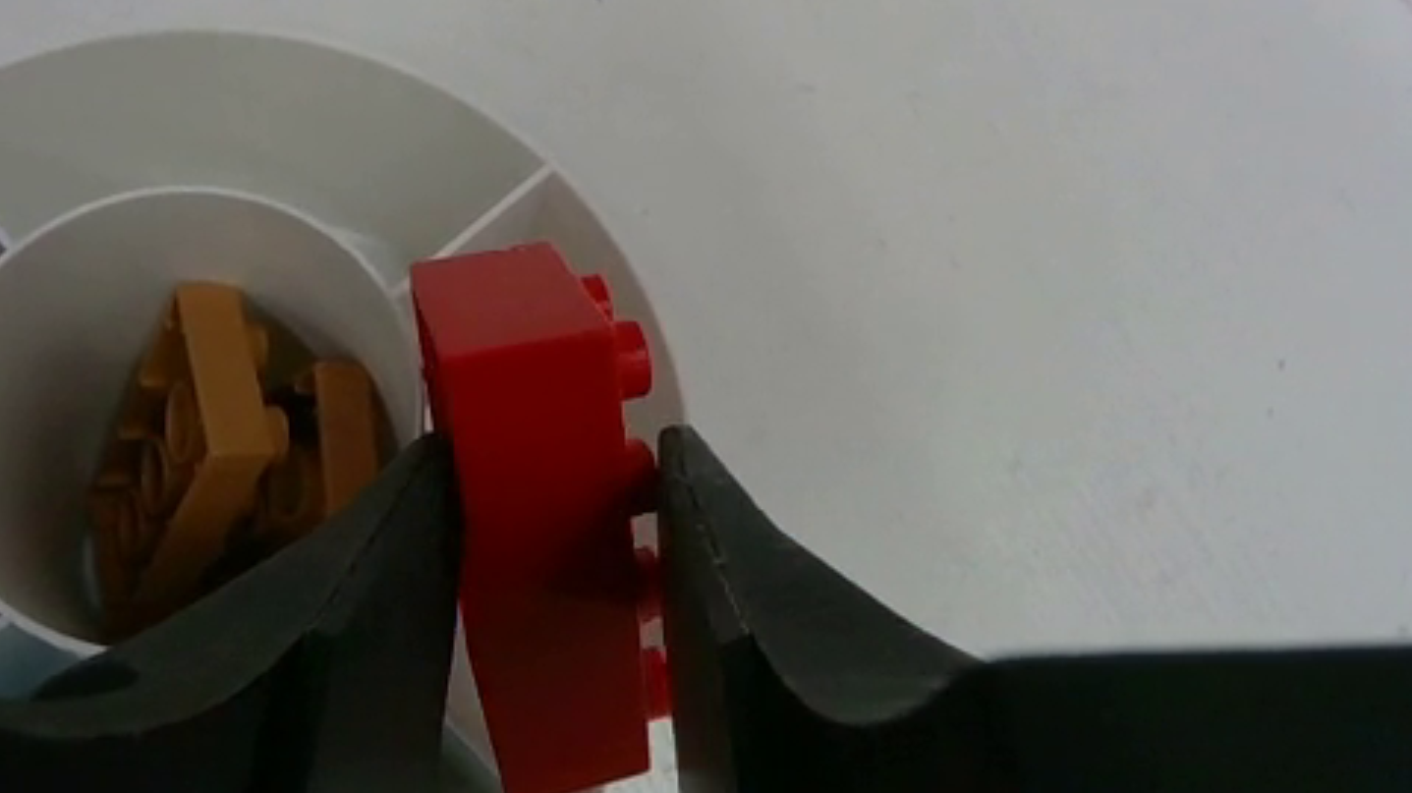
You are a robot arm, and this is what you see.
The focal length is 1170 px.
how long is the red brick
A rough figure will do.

Measured along its longest side, the red brick is about 7 cm.

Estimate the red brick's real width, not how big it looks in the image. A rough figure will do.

For the red brick, the width is 2 cm.

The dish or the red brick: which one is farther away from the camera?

Of the two, the dish and the red brick, the farther is the dish.

